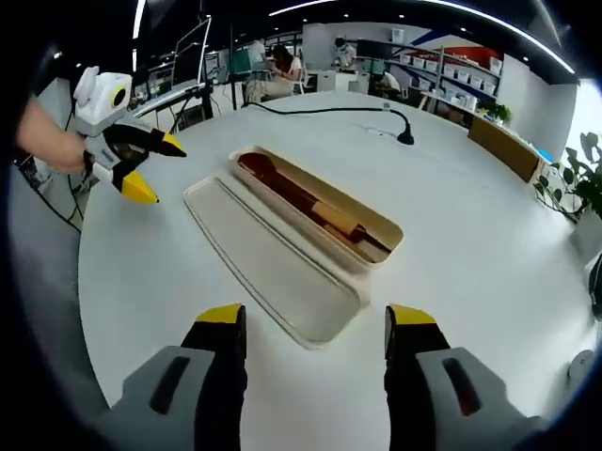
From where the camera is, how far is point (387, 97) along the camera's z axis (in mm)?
3654

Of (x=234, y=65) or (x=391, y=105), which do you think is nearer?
(x=391, y=105)

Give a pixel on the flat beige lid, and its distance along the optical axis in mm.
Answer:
(268, 258), 162 mm

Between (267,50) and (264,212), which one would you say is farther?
(267,50)

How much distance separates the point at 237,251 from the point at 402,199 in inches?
7.55

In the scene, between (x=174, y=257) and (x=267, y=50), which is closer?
(x=174, y=257)

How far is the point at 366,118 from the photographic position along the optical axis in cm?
47.2

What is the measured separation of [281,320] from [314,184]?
0.135 meters

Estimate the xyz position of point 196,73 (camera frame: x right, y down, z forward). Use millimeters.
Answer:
(-367, -460, 424)

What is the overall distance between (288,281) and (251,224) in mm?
74

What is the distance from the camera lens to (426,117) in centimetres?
60.5

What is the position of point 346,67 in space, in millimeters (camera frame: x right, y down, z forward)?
(786, -3420, 3490)

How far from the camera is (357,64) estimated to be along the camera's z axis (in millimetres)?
3293

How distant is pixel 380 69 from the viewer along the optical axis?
116.02 inches

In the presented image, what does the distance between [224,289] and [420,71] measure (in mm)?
5849

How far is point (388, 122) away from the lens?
465 millimetres

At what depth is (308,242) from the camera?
0.576ft

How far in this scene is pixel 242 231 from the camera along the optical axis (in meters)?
0.183
